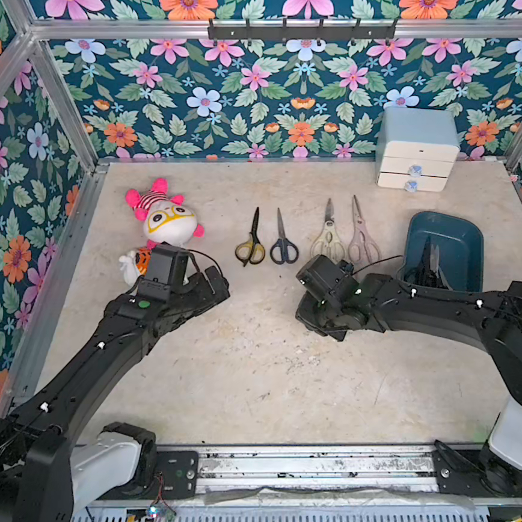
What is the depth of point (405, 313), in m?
0.595
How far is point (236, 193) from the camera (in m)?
1.169
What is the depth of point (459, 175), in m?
1.203
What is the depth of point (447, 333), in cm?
53.8
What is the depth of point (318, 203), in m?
1.140
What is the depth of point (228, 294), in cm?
78.2
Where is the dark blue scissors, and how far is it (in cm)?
(283, 249), 104.8 cm
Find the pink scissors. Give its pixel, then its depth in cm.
(361, 248), 105.0 cm
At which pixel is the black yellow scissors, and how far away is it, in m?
(252, 250), 1.036 m
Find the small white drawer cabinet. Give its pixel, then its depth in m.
(415, 147), 1.060 m
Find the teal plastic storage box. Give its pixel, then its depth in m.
(439, 248), 1.042 m
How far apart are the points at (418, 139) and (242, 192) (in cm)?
46.5
